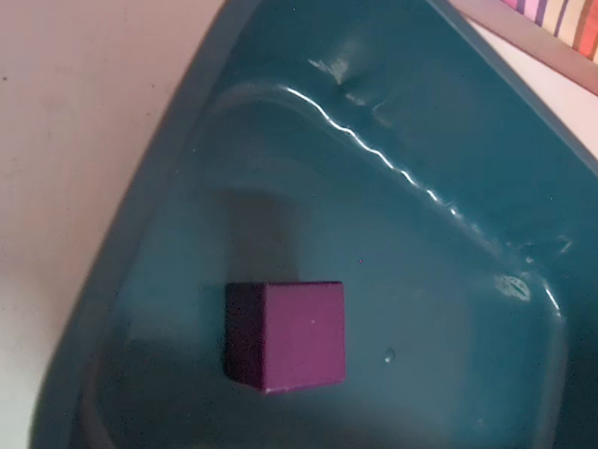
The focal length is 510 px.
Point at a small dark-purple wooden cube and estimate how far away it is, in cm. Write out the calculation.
Location: (296, 333)
Opposite edges: (224, 338), (344, 337)
Size in pixels = √((344 - 224)² + (338 - 337)²) = 120 px
Physical size ≈ 3.8 cm
Depth = focal length × physical size / size in pixels = 510 × 3.8 / 120 = 16.1 cm
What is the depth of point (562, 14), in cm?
30.9
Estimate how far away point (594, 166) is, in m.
0.198
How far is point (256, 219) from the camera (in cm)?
17.2
